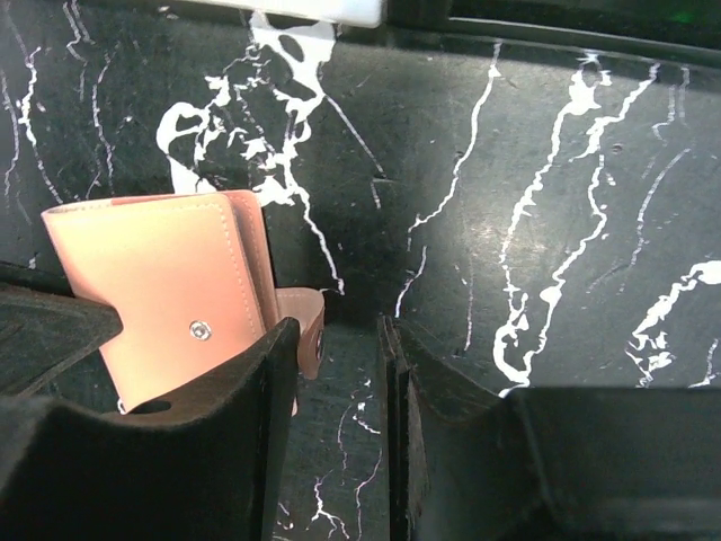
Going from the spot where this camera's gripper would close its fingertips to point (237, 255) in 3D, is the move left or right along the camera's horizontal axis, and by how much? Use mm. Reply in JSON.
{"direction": "left", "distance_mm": 35}

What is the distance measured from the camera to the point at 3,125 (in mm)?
162

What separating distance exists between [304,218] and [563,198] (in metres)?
0.092

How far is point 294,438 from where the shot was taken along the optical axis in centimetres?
21.0

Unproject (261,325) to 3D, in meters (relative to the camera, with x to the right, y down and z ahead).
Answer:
(-0.037, 0.019, 0.164)

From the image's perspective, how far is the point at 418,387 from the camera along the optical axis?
84mm

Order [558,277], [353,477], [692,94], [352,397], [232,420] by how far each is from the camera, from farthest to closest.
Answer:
[353,477] > [352,397] > [558,277] > [692,94] > [232,420]

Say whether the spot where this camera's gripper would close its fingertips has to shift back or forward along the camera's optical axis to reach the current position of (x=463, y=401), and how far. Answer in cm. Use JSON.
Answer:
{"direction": "back", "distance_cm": 7.4}

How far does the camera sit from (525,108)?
0.142 metres

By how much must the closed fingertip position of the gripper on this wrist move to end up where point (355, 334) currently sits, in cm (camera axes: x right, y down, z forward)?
(0.6, 0.8, 3.3)

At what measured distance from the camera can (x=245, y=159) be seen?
0.158 meters

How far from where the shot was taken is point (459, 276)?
16.8 centimetres

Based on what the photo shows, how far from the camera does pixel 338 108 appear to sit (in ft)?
0.485

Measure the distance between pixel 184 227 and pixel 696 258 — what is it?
0.589 feet

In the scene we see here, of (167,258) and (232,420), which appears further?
(167,258)

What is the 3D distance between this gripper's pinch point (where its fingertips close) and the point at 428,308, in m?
0.043

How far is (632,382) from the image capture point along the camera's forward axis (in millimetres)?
178

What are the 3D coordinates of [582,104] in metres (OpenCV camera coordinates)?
(0.070, -0.054, 0.139)

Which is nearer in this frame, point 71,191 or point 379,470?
point 71,191

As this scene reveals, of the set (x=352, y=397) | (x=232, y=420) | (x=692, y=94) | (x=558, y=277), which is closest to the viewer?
(x=232, y=420)

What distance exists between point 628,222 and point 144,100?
0.173 meters

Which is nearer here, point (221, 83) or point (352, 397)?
point (221, 83)

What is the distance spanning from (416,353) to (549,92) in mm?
95

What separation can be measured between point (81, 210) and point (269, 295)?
0.073 meters

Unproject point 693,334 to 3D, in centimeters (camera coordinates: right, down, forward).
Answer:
(12.7, 2.3, 16.7)

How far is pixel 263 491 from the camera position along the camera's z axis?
0.088 metres

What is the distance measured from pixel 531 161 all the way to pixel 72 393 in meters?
0.229
